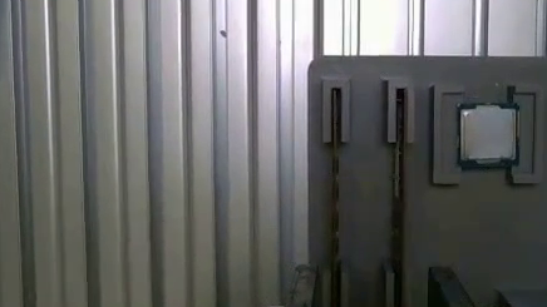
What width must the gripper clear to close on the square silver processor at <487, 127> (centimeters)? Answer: 3
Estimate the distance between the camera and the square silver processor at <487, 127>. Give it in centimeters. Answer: 28
